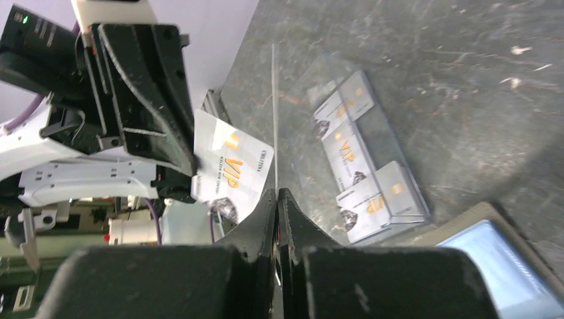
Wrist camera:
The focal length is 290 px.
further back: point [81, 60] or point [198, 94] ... Point [198, 94]
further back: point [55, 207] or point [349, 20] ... Point [55, 207]
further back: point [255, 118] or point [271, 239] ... Point [255, 118]
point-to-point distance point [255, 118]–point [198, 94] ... 0.319 m
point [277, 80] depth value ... 0.500 m
